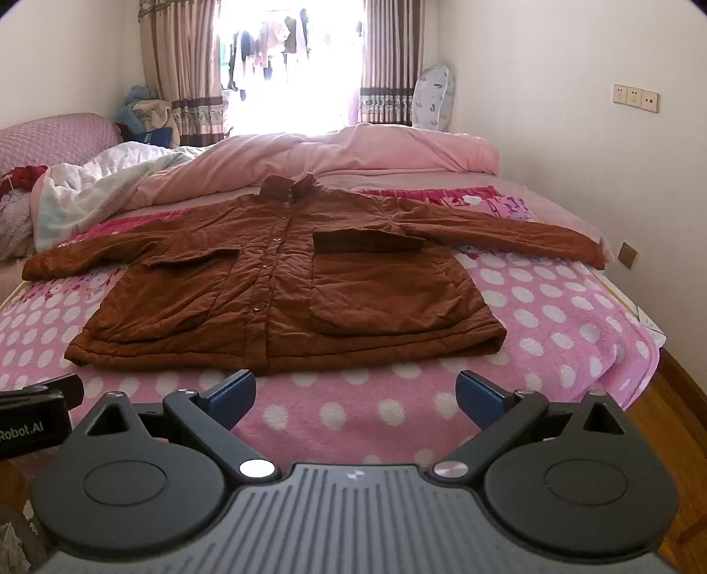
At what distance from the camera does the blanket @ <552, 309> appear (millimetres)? 418 mm.
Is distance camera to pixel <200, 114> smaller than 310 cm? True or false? True.
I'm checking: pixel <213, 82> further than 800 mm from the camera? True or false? True.
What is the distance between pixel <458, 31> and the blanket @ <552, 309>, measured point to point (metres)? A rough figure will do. 2.62 m.
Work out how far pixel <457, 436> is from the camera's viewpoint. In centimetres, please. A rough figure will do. 28 cm.
